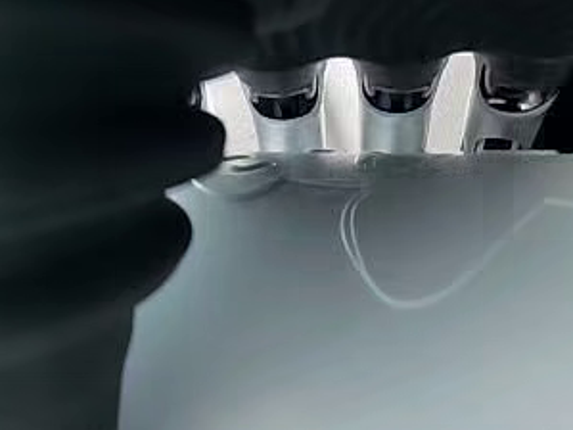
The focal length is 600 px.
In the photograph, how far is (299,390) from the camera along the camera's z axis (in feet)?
0.301

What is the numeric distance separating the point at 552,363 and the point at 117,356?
0.063m

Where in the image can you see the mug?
(485, 407)

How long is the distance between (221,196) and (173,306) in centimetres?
2.1

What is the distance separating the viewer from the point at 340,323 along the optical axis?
94 millimetres

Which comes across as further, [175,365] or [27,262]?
[175,365]

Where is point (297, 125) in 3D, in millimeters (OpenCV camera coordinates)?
(3, -22, 155)

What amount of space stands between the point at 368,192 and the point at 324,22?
3.6 centimetres

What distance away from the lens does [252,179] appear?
4.27 inches

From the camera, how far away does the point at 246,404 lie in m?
0.092

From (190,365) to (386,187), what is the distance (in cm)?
4.5

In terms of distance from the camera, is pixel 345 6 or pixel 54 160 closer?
pixel 54 160

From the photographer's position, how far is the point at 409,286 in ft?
0.312

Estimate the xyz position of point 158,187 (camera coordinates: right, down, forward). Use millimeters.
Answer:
(-13, -3, 62)

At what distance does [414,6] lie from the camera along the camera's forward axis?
7.2cm

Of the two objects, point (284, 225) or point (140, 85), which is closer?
point (140, 85)

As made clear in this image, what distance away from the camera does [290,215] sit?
0.104 metres

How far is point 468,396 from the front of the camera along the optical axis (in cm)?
8.8
